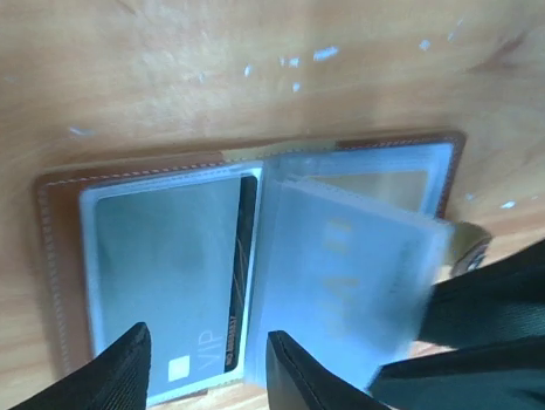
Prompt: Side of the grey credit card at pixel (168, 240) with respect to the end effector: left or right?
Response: Left for the grey credit card at pixel (168, 240).

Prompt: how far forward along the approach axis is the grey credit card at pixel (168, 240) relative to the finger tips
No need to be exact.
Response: The grey credit card at pixel (168, 240) is 3 cm ahead.

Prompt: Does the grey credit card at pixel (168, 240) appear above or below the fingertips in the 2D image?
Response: The grey credit card at pixel (168, 240) appears above the fingertips in the 2D image.

